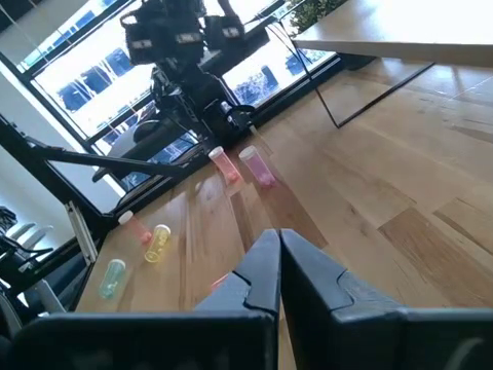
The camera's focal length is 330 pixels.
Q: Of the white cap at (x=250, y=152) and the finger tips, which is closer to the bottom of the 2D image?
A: the finger tips
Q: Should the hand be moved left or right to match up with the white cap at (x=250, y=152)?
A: left
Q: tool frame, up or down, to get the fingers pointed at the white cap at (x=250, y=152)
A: down
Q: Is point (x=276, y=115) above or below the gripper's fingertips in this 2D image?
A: above
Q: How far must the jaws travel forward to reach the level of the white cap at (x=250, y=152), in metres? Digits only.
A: 0.437
